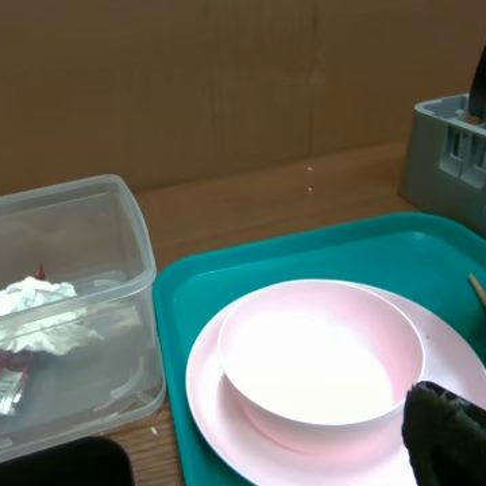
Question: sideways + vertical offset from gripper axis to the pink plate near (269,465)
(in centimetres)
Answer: 4.1 centimetres to the right, 14.7 centimetres down.

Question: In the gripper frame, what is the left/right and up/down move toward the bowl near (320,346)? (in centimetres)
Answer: 8.9 centimetres to the right, 13.1 centimetres down.

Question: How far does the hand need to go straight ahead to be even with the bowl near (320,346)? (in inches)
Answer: Approx. 7.0 inches.

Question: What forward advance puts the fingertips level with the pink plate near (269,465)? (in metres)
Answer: Approx. 0.095 metres.

